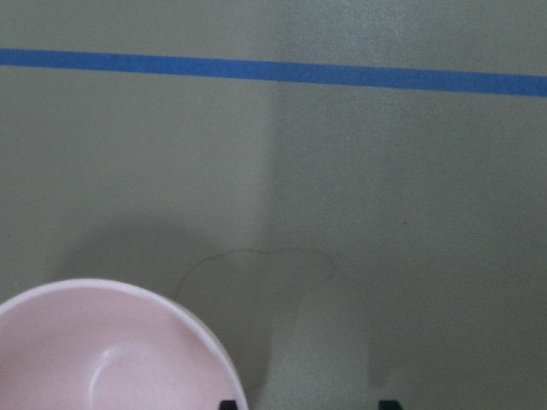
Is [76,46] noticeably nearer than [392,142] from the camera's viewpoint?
No

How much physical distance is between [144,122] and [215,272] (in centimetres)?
8.9

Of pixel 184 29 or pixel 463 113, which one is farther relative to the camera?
pixel 184 29

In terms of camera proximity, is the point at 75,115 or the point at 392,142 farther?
the point at 75,115

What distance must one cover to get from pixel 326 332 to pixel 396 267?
1.81 inches

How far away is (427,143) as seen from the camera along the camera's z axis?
19.2 cm

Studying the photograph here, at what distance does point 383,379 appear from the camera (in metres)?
0.184

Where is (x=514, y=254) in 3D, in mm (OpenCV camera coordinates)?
(111, 24, 182)

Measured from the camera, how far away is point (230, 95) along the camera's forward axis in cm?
20.7

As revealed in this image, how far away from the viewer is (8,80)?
22.5 centimetres

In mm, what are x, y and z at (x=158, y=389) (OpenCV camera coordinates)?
(-57, 91, 193)

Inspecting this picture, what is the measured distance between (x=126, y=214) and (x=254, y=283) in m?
0.077

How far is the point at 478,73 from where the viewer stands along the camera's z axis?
0.191m

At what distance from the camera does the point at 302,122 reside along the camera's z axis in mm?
201

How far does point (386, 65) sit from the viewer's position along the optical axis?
0.198 metres

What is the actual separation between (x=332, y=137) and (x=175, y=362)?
0.443 feet

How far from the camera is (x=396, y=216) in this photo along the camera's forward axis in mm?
191

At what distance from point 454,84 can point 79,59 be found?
20.0cm

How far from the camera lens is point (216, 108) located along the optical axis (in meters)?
0.208

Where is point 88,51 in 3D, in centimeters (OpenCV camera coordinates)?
(-10.4, -8.5, 22.0)

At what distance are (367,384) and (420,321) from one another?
3.9cm
